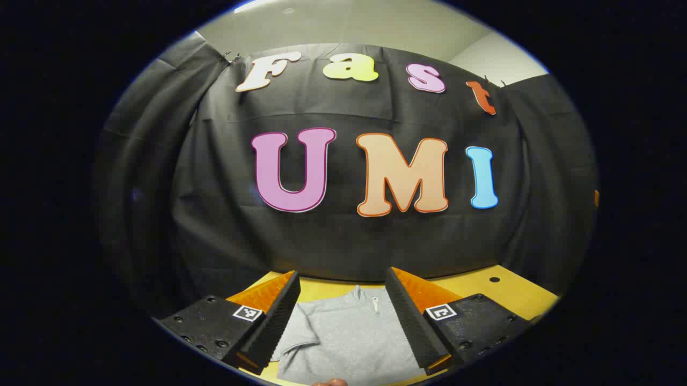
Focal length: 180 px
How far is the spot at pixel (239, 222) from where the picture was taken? 57 cm
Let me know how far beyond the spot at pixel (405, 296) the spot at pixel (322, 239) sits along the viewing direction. 48 cm
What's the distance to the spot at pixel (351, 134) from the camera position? 56 cm
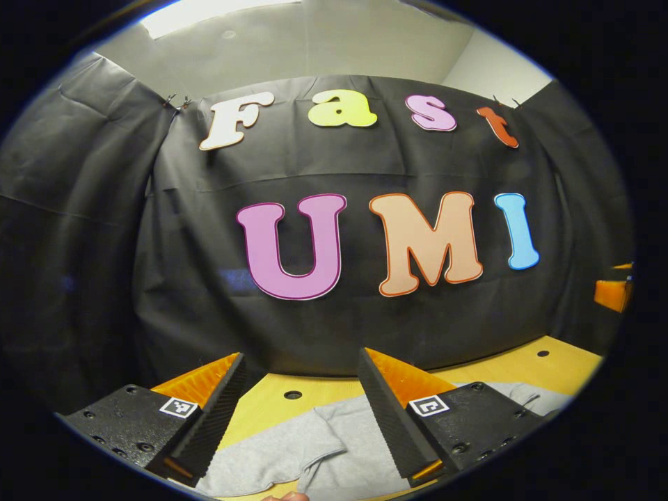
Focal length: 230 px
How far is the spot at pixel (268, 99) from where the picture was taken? 68 cm
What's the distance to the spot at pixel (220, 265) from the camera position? 61 cm
